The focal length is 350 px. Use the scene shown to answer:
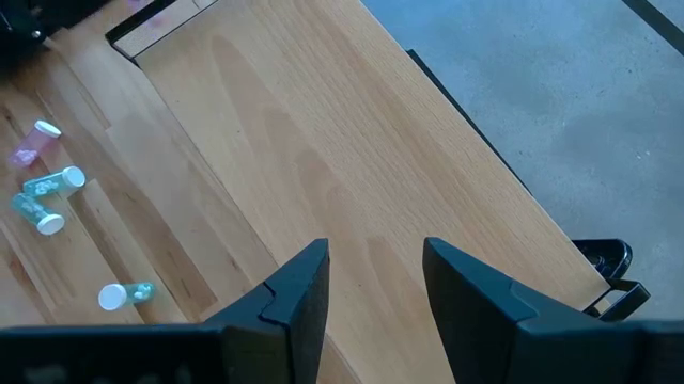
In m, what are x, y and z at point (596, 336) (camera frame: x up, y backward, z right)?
(-0.018, -0.042, 0.031)

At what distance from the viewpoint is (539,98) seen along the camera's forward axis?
1.318 meters

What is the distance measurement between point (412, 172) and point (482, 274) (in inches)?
8.18

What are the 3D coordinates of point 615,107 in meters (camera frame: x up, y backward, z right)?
(0.323, -1.299, 1.008)

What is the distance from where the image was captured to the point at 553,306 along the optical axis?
0.064 meters

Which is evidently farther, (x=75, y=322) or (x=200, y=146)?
(x=75, y=322)

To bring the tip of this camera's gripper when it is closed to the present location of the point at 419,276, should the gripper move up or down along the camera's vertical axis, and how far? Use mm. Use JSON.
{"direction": "down", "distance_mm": 47}

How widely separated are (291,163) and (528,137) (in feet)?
4.111

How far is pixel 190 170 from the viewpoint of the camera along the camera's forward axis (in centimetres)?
44.7

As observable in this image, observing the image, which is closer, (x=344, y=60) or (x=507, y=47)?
(x=344, y=60)

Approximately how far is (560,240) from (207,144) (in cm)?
29.9

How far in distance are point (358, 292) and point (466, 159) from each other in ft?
0.453

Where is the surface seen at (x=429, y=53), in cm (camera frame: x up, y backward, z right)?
(55.5, -138.4, 32.3)

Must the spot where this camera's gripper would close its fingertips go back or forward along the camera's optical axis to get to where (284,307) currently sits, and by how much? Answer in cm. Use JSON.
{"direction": "back", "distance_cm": 4.6}

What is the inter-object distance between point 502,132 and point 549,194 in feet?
0.924

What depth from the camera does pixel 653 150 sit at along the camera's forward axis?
4.148 ft

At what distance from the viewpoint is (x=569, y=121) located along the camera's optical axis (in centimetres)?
129.8

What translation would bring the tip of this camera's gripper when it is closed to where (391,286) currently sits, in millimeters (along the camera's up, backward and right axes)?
(-55, -161, 23)

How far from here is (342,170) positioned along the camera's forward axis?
285 millimetres

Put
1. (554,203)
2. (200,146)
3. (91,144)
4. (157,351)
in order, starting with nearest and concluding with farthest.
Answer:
(157,351) < (200,146) < (91,144) < (554,203)

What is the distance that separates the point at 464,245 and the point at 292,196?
14.3 cm

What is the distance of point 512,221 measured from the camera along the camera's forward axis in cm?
27.4

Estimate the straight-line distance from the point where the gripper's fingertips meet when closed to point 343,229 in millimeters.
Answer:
170

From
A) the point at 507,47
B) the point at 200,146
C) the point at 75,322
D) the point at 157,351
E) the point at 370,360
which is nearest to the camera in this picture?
the point at 157,351

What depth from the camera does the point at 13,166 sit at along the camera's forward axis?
0.456 metres

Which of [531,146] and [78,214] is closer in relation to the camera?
[78,214]

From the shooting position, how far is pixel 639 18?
1356 millimetres
